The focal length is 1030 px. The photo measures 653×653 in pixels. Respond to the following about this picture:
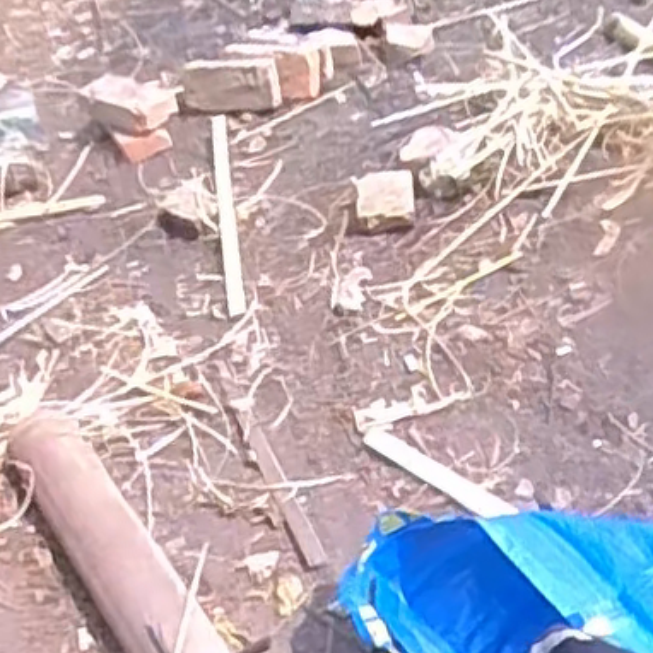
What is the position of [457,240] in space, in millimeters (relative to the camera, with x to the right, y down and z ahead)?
(173, -114, 1352)

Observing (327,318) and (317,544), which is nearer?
(317,544)

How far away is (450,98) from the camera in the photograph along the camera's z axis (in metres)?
1.567

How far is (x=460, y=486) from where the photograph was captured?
1.047 m

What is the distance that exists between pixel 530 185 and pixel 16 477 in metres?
0.771

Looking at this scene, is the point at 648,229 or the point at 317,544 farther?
the point at 648,229

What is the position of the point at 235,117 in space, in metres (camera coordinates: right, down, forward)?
(-0.144, -0.333, 1.658)

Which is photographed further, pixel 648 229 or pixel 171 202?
pixel 171 202

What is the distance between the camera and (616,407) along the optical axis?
108.6 centimetres

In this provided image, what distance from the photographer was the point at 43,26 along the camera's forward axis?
1963 millimetres

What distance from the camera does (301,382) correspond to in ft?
3.906

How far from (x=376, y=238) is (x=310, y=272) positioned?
0.104 m

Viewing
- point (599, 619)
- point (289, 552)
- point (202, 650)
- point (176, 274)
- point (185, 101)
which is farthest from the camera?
point (185, 101)

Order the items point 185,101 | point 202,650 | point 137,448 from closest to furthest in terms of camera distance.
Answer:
1. point 202,650
2. point 137,448
3. point 185,101

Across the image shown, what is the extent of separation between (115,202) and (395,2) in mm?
688

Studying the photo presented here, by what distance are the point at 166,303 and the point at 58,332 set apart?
5.38 inches

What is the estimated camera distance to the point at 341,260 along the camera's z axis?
1353mm

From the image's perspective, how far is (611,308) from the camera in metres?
1.221

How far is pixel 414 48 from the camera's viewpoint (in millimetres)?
1766

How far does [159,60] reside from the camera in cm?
180.9

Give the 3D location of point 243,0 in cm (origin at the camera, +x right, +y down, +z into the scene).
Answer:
(-15.8, -62.8, 201.3)

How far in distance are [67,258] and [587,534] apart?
87.8cm

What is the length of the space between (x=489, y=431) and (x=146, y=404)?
15.56 inches
